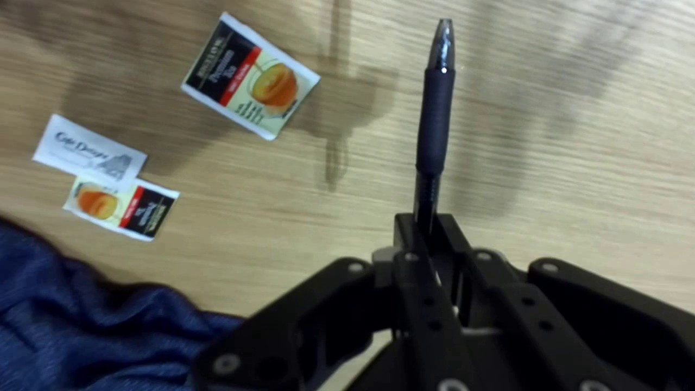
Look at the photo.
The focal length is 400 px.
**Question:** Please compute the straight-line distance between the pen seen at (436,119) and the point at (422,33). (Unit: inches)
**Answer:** around 4.6 inches

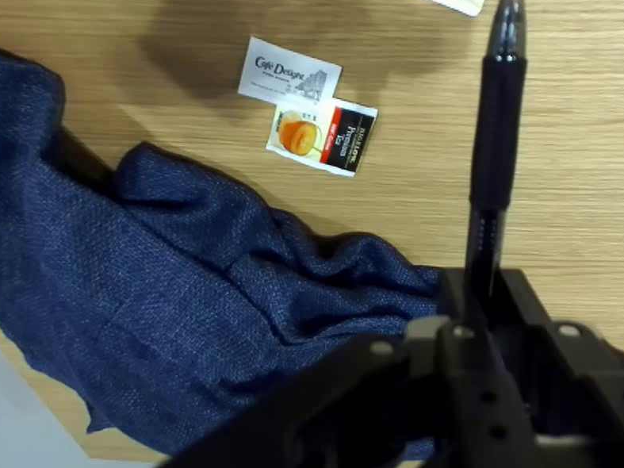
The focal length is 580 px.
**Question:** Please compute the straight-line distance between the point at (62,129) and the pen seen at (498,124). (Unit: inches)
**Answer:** around 14.4 inches

